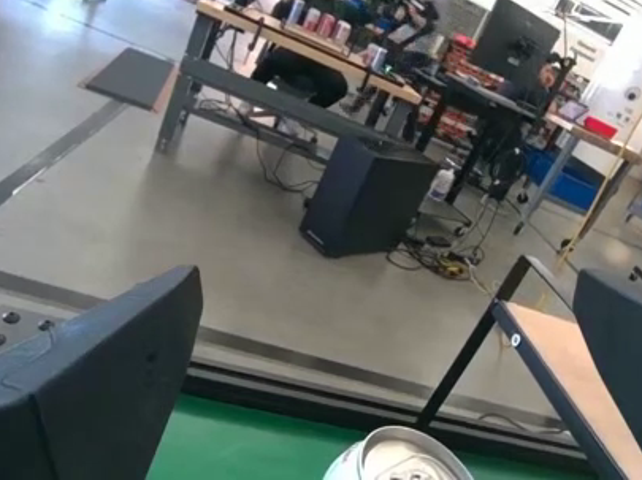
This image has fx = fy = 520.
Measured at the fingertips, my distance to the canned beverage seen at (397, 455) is 30.0 cm.
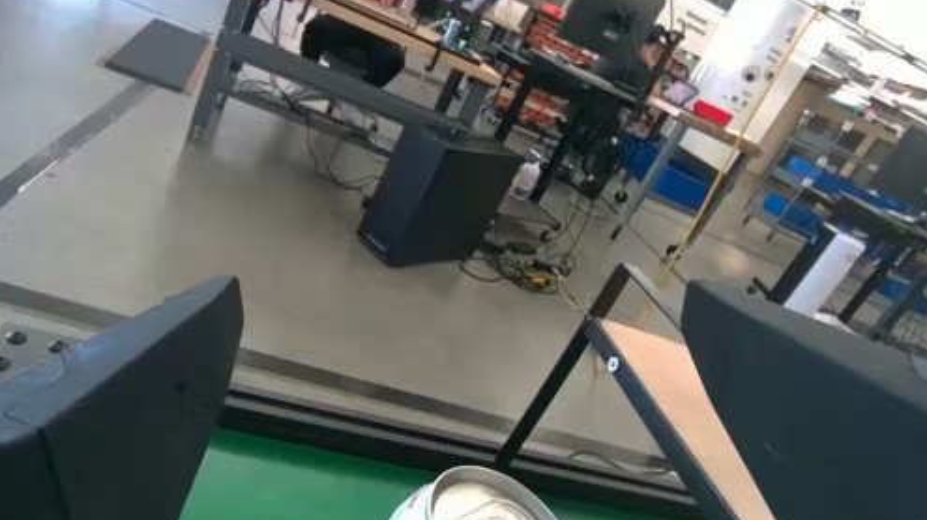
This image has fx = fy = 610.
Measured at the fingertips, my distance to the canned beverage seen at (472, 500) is 30.0 cm.
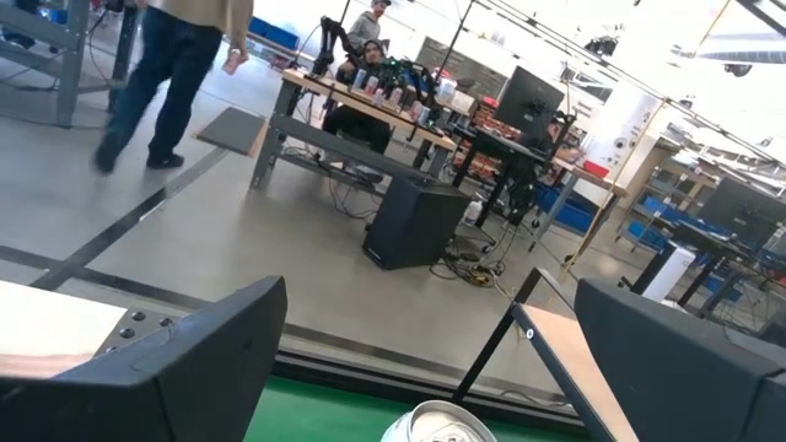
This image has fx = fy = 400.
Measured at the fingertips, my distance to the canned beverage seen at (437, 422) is 30.0 cm.
